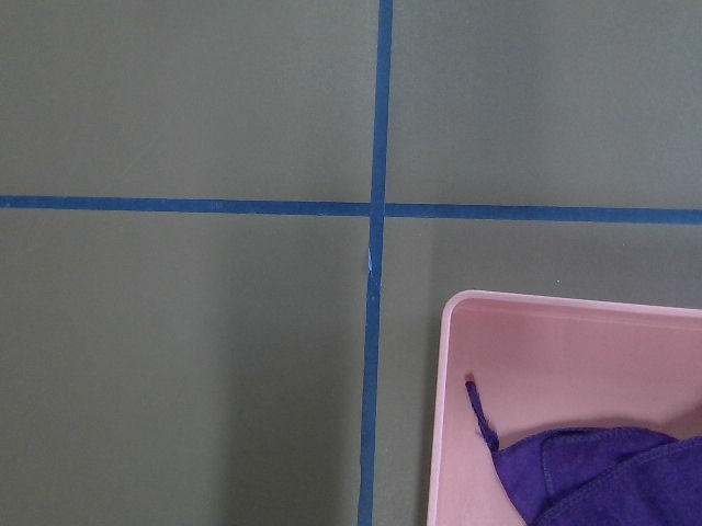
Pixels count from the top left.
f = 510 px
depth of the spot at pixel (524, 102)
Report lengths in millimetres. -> Close to 362 mm.
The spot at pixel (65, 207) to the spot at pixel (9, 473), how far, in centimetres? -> About 20.8 cm, straight-line.
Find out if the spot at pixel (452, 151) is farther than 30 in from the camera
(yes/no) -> No.
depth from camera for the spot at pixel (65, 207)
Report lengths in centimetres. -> It's roughly 39.3 cm from the lens.
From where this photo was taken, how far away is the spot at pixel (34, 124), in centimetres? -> 40.0 cm, roughly.
